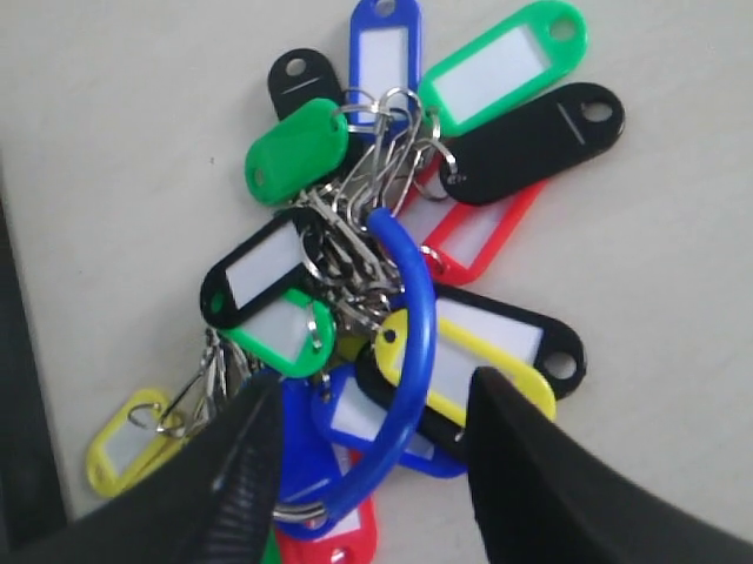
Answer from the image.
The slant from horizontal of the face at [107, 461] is 5°.
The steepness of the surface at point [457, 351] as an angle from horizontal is 5°.
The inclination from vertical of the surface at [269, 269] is 78°.
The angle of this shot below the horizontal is 65°.
